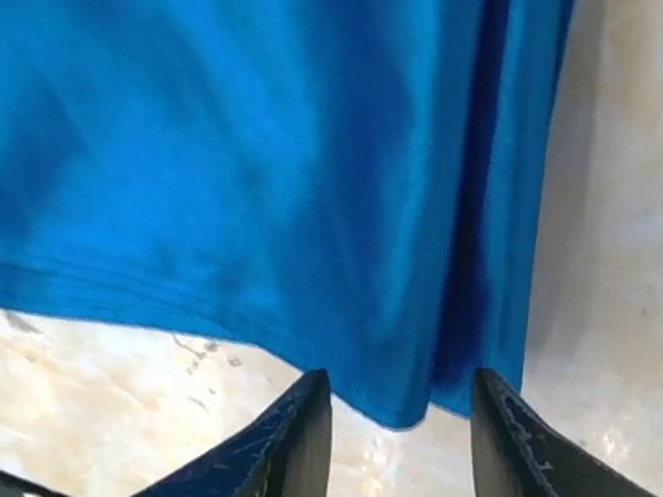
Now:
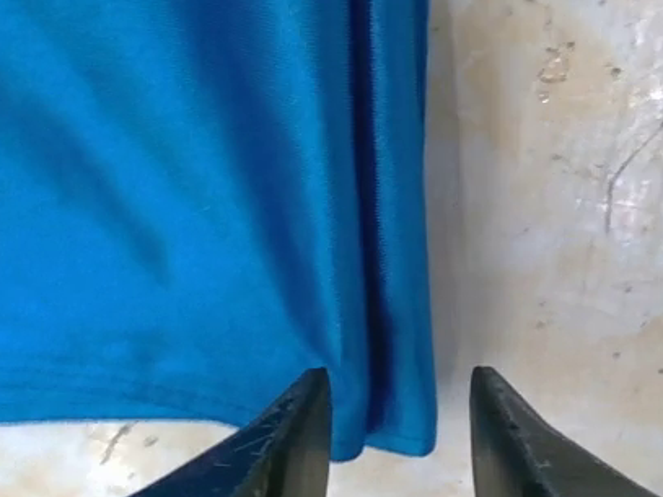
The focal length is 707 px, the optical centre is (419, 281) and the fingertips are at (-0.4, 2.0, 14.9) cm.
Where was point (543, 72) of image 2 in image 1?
out of view
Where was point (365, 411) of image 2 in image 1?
[430, 379]
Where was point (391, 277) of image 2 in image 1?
[489, 246]
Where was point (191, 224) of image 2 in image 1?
[294, 160]
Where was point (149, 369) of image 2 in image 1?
[231, 296]
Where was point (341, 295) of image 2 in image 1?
[416, 268]
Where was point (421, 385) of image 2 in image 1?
[502, 356]
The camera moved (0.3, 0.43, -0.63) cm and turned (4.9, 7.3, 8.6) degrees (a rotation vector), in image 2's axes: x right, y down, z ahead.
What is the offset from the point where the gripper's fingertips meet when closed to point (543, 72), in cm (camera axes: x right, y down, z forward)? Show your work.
In image 1: out of view, so can't triangulate
Estimated depth ≈ 14.5 cm
Right of the camera = (x − centre x) × depth / focal length = (543 − 419) × 14.5 / 707 = 2.5 cm
Down from the camera = (y − centre y) × depth / focal length = (72 − 281) × 14.5 / 707 = -4.3 cm
From the fingertips = (right, down, depth) − fingertips = (2.5, -4.3, 14.5) − (-0.4, 2.0, 14.9) = (2.9, -6.3, -0.4) cm
Between the fingers? no
